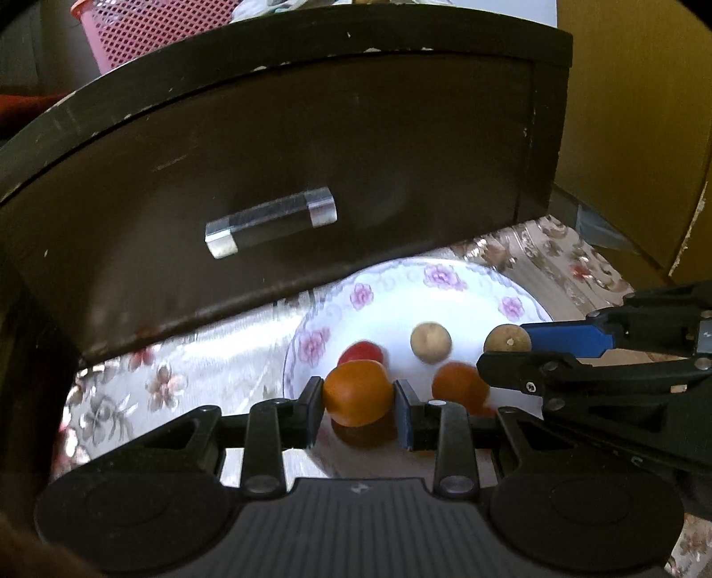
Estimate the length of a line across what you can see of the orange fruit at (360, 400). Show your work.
Actual span ≈ 2.9 cm
Edges: (345, 363), (370, 424)
Span in the image = √((370 - 345)² + (424 - 363)²) = 66 px
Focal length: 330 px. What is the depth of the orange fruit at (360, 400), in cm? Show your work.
Distance = focal length × actual span / span in the image = 330 × 2.9 / 66 = 14.5 cm
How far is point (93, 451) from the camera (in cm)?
18.9
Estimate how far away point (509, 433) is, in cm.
7.9
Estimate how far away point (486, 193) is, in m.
0.263
